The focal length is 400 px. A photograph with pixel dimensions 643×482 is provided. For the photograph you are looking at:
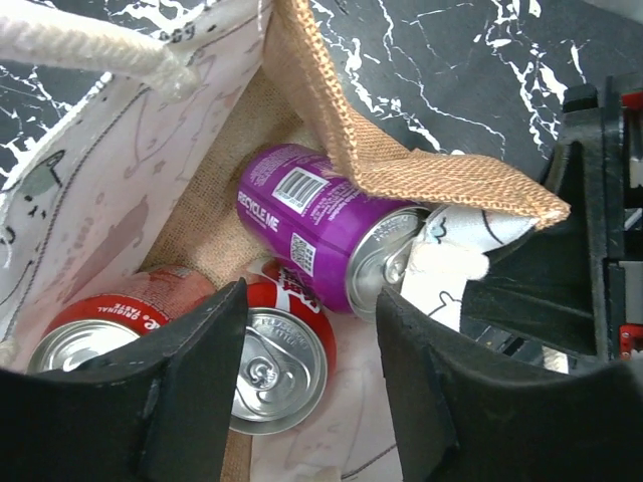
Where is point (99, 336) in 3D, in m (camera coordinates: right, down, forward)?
(-0.085, 0.037, 0.155)

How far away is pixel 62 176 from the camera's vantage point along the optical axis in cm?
13.8

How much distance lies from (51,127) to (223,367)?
22.5 centimetres

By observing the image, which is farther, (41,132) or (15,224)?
(41,132)

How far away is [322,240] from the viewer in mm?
160

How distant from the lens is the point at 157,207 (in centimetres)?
23.3

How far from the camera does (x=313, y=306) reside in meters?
0.171

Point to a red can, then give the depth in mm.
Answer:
(276, 362), 158 mm

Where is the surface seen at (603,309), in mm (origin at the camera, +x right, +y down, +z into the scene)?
(106, 24, 143)

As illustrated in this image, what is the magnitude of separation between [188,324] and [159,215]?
0.159 meters

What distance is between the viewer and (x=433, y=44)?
0.263m

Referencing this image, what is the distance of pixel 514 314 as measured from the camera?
0.178 m

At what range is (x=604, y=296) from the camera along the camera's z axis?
14.0cm

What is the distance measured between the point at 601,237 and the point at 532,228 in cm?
2.1

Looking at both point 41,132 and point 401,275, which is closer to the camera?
point 401,275

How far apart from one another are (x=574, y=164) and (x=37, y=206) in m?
0.180

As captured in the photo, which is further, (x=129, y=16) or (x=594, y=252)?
(x=129, y=16)

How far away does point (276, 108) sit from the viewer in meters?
0.256
